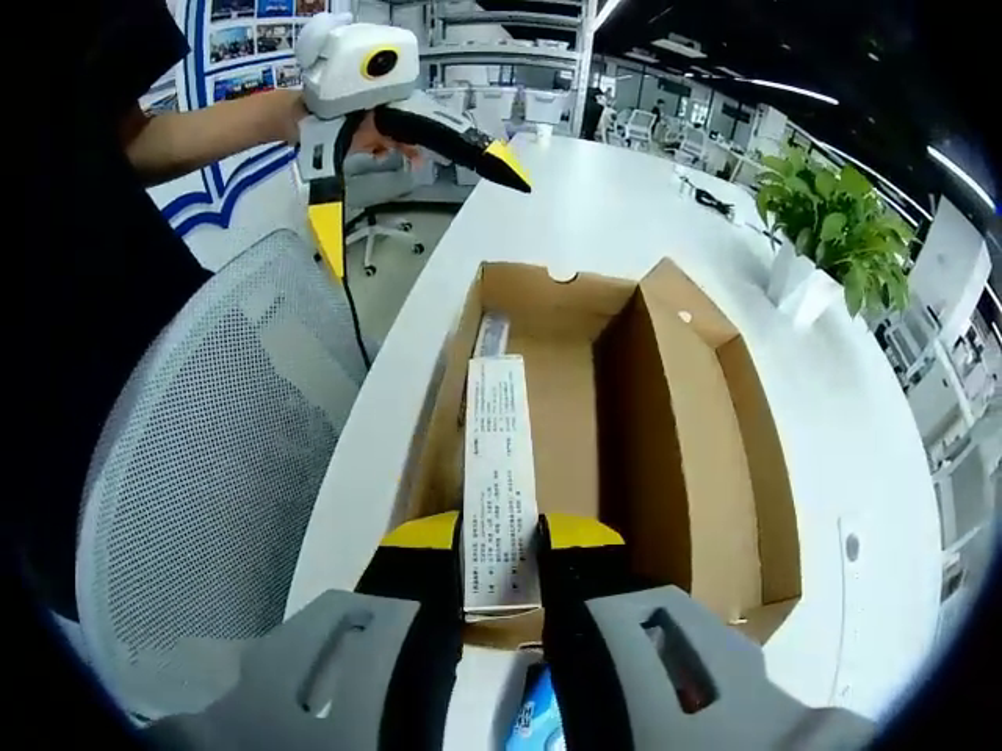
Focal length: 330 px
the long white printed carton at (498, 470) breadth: 27 mm
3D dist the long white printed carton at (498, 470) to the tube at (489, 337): 201 mm
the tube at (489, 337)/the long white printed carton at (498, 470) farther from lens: the tube
